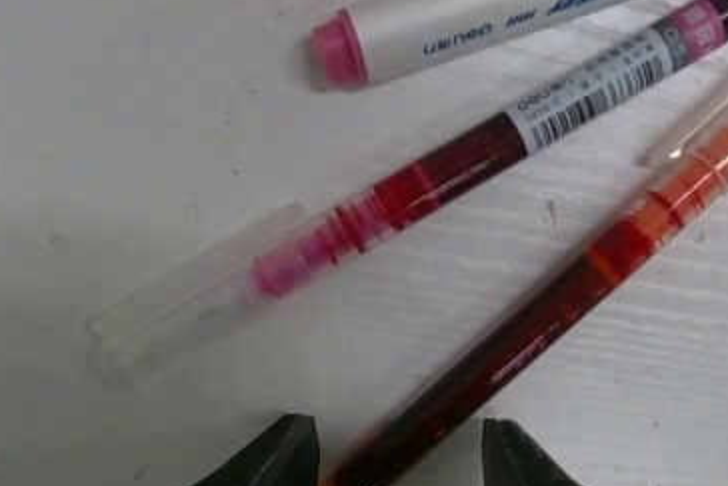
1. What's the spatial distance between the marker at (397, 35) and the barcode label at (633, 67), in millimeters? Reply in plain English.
distance from the marker at (397, 35) to the barcode label at (633, 67) is roughly 43 mm
